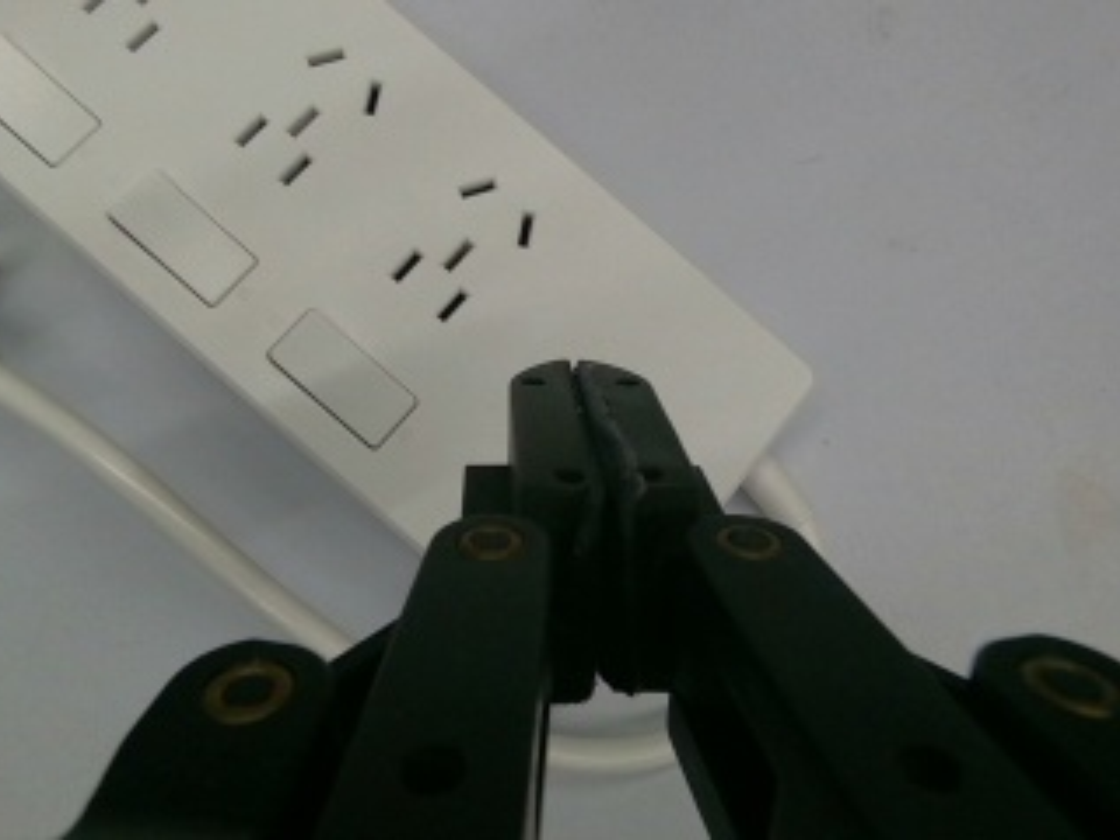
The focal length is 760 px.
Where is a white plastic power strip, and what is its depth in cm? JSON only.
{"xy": [281, 166], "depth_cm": 16.0}
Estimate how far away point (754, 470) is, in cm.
17.3
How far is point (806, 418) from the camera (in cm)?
18.9
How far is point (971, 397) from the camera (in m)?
0.195
